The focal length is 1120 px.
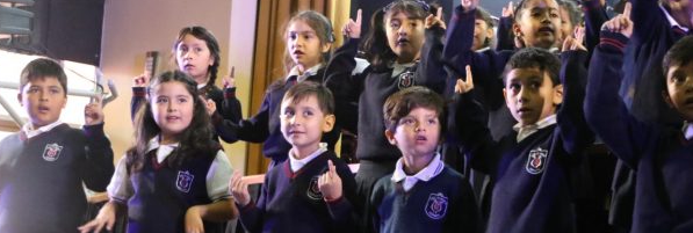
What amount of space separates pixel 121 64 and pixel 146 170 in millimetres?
4096

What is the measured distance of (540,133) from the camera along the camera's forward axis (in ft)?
9.29

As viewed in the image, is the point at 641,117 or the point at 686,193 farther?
the point at 641,117

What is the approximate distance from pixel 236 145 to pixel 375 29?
246cm

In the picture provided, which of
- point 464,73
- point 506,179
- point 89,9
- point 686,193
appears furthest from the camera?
point 89,9

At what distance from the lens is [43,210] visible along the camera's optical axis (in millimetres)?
3701

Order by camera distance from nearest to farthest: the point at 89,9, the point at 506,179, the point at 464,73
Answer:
1. the point at 506,179
2. the point at 464,73
3. the point at 89,9

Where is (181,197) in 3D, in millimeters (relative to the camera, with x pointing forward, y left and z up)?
(3387, 499, -246)

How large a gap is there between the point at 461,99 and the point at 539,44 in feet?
1.73

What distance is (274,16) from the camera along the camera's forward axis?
615cm

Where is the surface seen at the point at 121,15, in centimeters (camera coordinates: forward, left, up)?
(754, 152, 68)

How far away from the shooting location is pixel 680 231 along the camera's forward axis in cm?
239

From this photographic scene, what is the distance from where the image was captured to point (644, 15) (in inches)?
120

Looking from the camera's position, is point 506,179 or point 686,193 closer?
point 686,193

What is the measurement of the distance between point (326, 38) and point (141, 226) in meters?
1.05

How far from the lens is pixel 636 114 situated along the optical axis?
2926 mm

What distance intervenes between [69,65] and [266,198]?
4.69 meters

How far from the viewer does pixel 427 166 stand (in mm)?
2974

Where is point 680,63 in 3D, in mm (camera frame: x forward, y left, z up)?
(2520, -757, 121)

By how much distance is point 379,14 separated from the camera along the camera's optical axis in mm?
3836

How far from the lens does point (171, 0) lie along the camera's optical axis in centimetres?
702

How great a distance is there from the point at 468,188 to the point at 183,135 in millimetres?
1023

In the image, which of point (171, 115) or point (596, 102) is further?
point (171, 115)
